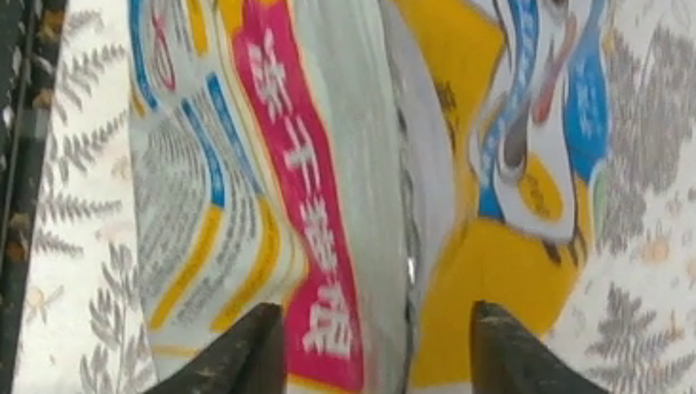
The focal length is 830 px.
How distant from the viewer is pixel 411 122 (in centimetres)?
16.4

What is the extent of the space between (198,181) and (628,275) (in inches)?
11.49

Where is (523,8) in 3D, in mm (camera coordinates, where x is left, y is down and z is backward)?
(-46, -49, -216)

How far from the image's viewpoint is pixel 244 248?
0.218 m

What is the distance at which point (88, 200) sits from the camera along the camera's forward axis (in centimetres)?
39.1

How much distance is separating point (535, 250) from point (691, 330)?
27.4cm

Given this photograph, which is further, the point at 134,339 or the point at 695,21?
the point at 695,21

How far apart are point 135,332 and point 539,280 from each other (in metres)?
0.231

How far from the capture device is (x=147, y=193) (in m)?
0.277

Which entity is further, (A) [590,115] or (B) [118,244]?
(B) [118,244]

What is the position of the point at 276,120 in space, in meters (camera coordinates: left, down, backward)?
(0.016, -0.017, -0.188)

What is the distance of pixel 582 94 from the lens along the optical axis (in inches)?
10.88

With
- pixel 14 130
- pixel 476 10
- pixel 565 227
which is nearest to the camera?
pixel 476 10

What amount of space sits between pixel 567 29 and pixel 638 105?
222mm

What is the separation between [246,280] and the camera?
8.39 inches

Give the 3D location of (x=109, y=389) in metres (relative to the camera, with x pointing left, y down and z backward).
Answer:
(0.113, 0.091, -0.391)

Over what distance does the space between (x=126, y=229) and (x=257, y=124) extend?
0.216 meters

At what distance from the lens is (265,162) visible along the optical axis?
0.200m

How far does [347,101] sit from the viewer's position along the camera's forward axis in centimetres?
16.7

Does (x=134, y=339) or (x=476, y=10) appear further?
(x=134, y=339)

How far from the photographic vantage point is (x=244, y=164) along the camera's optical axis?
0.211m

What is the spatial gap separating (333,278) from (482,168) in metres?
0.058

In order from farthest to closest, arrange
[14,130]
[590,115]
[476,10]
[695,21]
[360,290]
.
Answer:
[695,21] > [14,130] > [590,115] > [476,10] > [360,290]
